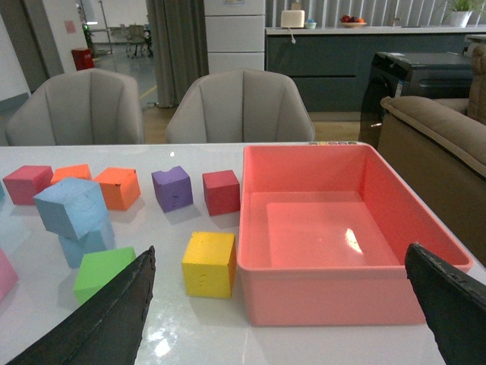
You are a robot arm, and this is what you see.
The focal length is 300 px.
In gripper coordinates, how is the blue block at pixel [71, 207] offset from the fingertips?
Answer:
0.239 meters to the left / 0.156 meters down / 0.258 meters forward
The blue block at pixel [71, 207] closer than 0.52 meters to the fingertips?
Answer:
Yes
